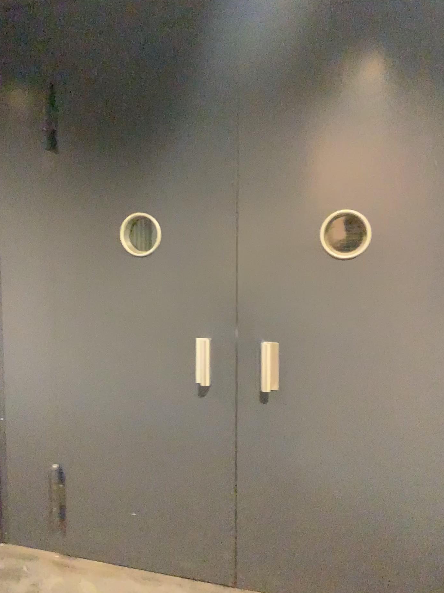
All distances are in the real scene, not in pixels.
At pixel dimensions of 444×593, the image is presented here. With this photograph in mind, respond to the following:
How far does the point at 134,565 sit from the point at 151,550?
0.12 m

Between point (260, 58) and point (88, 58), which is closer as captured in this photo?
point (260, 58)

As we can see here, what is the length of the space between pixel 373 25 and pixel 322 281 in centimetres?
99

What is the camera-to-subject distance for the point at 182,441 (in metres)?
2.31

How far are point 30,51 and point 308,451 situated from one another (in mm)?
2166

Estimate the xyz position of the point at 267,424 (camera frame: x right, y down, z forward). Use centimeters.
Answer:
(19, 54, 219)

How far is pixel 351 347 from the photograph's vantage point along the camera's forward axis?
2.07 meters

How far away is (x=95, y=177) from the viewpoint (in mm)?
2311

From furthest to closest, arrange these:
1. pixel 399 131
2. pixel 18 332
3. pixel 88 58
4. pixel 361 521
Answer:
pixel 18 332, pixel 88 58, pixel 361 521, pixel 399 131

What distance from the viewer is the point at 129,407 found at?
2368 millimetres

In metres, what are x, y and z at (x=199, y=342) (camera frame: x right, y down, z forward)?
(-0.10, 0.20, 2.22)

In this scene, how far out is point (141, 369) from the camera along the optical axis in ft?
7.67

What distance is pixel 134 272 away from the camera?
230 centimetres

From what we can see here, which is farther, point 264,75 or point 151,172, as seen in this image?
point 151,172

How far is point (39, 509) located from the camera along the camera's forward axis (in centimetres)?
256

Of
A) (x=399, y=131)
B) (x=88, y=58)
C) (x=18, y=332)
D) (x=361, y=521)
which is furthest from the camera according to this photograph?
(x=18, y=332)

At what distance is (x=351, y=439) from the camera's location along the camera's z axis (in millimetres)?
2102

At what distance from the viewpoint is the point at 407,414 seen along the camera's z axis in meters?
2.03

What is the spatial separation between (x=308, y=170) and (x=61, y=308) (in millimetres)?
1287

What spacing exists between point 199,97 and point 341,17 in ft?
2.07

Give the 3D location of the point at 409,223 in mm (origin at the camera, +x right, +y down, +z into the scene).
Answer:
(718, -278, 1969)

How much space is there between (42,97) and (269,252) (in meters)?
1.28

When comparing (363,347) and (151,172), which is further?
(151,172)
